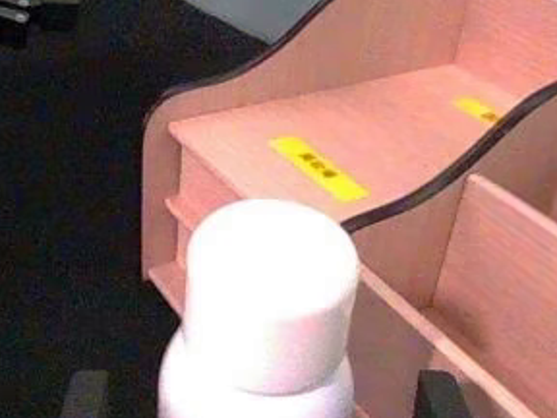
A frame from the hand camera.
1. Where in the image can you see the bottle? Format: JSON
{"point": [267, 308]}
